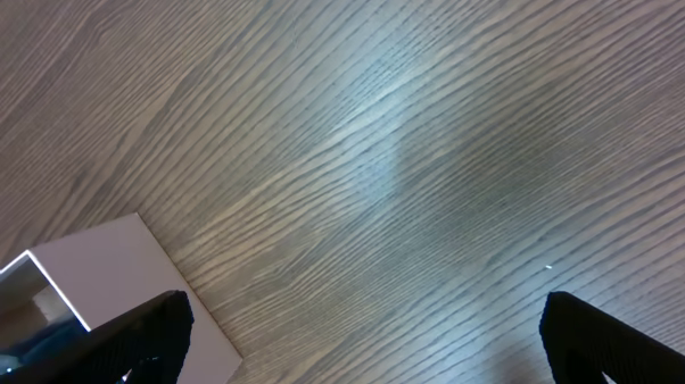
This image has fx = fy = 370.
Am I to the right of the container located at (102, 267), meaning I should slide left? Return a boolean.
true

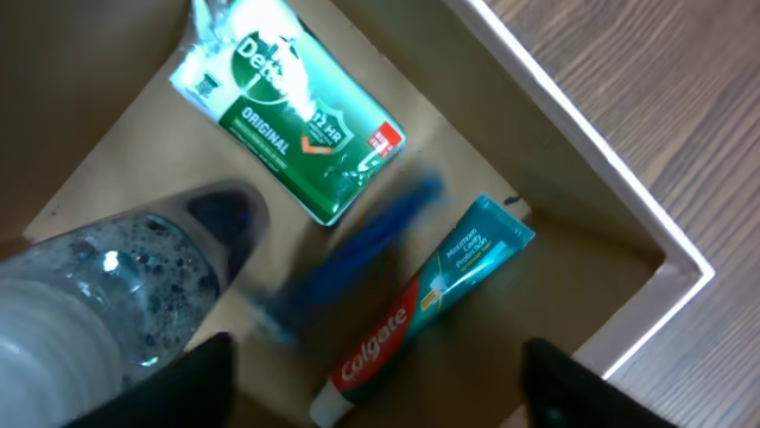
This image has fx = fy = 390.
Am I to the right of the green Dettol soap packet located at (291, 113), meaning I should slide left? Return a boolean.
true

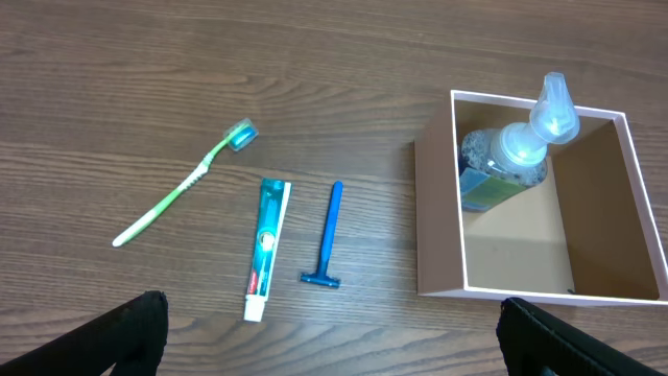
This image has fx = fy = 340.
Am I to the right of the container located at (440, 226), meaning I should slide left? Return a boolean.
false

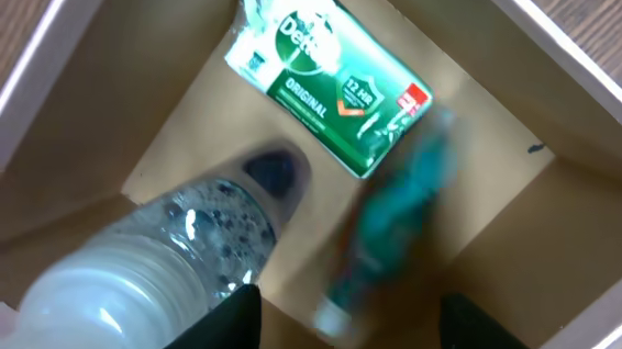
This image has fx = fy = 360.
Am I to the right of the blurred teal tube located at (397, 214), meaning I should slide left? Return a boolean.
false

